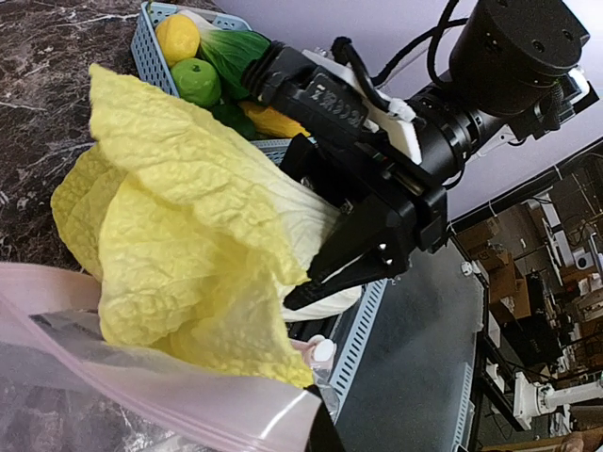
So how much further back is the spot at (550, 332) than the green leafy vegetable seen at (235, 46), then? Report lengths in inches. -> 87 in
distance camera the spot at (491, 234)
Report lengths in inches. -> 107 in
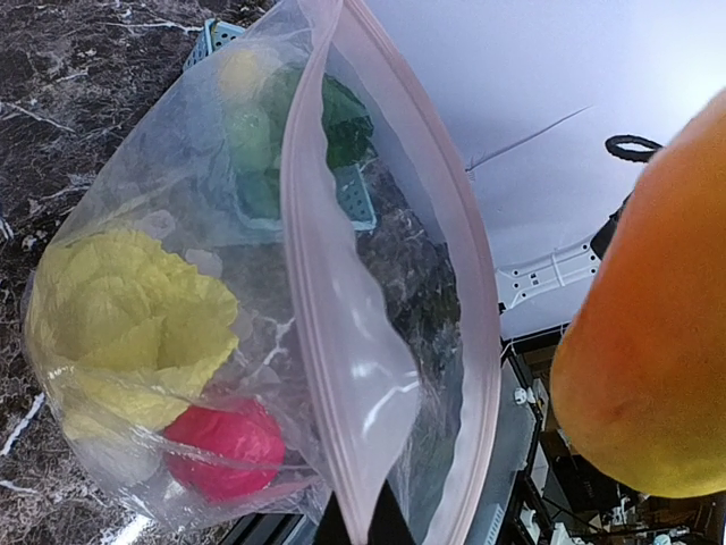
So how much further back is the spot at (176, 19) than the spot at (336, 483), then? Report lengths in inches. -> 15 in
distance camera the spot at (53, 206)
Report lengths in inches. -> 11 in
